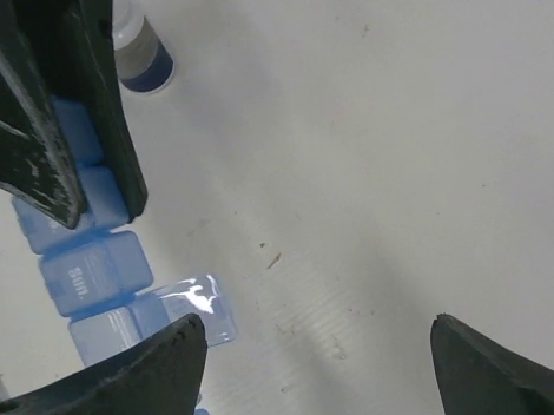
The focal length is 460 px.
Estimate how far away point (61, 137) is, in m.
0.17
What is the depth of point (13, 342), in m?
0.36
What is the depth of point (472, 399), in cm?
11.3
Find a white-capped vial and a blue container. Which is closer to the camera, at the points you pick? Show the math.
White-capped vial: at (145, 63), depth ≈ 36.4 cm
Blue container: at (103, 271), depth ≈ 18.4 cm
Depths: 18.4 < 36.4
Closer: blue container
